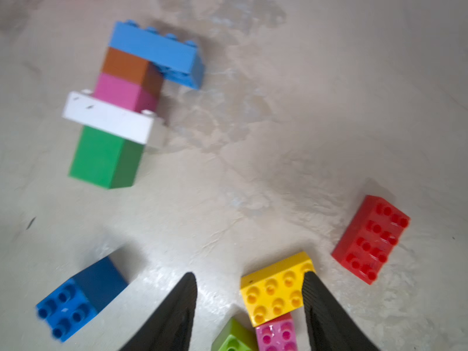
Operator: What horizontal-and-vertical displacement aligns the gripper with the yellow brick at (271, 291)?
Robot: 1.7 cm right, 6.5 cm down.
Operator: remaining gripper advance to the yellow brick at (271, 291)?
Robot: Approx. 4.3 cm.
